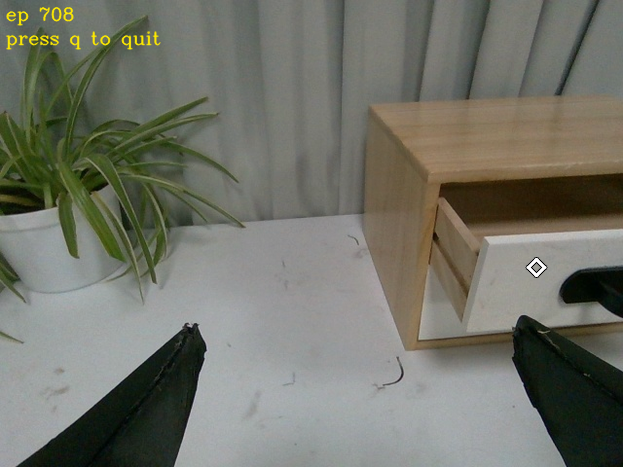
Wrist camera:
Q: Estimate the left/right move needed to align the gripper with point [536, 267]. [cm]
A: right: 14.1
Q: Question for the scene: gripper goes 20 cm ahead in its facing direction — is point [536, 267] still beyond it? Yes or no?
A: No.
